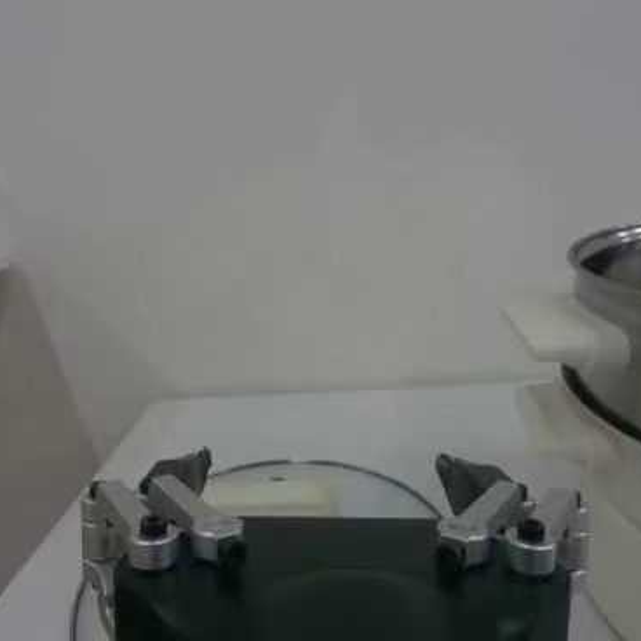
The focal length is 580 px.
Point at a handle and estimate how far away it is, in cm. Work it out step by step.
Position in the image: (566, 335)
Edge pixels: (516, 331), (622, 331)
Size in pixels = 622 - 516 = 106 px
True size ≈ 5.2 cm
Distance = focal length · true size / size in pixels = 580 · 5.2 / 106 = 28.5 cm
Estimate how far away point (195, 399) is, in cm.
73.3
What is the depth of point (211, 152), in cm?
65.4
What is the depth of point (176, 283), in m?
0.707
